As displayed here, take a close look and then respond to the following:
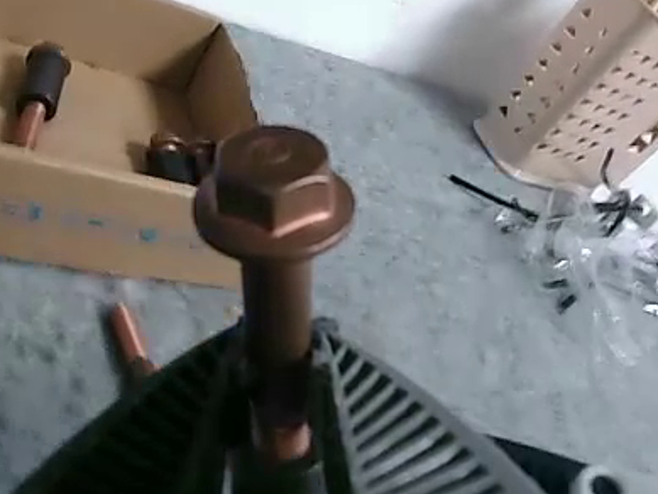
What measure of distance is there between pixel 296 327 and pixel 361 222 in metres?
0.33

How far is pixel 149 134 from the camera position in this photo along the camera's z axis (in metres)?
0.39

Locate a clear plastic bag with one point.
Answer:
(609,246)

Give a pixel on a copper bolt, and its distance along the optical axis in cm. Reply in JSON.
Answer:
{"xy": [271, 210], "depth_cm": 9.3}

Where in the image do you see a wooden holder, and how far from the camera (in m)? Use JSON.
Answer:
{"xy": [628, 58], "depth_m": 0.546}

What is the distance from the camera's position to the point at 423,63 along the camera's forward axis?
63.8cm

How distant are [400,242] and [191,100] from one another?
0.14 meters

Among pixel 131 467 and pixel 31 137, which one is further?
pixel 31 137

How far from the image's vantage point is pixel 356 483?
8.7 cm

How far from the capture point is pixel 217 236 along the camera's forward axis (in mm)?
99

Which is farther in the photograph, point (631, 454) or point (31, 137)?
point (631, 454)

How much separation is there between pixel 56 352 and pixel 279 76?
11.63 inches

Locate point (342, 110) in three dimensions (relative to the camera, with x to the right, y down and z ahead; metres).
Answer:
(0.009, -0.095, 0.531)

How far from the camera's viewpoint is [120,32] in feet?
1.28

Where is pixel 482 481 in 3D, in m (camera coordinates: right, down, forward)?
(0.017, 0.026, 0.087)

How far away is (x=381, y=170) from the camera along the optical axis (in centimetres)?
49.9

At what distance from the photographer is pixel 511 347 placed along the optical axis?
43.3cm

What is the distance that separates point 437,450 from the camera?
0.302ft

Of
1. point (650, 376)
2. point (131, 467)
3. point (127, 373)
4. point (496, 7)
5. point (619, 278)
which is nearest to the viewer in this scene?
point (131, 467)

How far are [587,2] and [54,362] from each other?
468 millimetres
